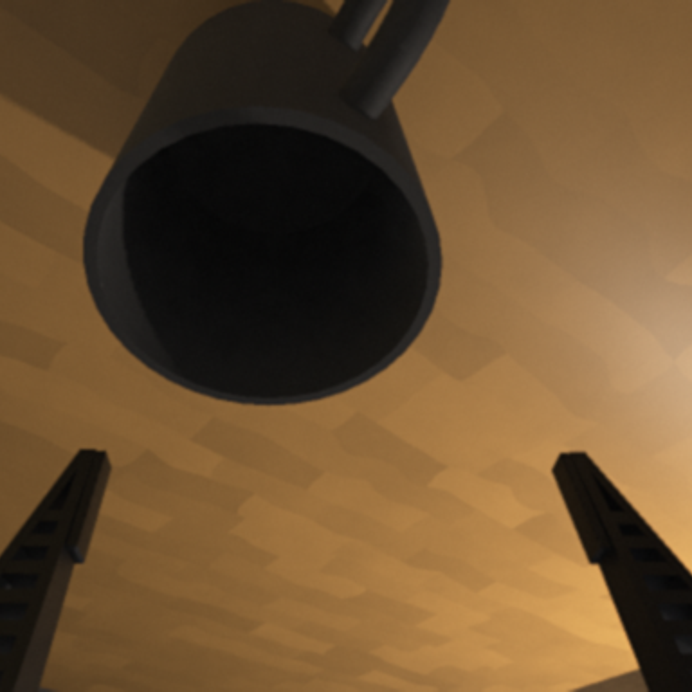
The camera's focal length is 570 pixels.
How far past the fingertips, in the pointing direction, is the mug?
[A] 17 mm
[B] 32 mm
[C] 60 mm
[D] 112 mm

D

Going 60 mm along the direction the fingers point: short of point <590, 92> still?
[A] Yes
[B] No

A

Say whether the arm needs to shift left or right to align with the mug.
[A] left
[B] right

A

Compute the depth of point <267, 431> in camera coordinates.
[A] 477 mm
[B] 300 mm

B

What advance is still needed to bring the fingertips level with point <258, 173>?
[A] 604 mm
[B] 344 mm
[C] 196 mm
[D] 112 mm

D

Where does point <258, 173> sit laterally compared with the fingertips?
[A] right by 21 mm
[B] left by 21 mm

B

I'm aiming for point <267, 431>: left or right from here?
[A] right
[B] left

B

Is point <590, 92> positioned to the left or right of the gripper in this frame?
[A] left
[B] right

B

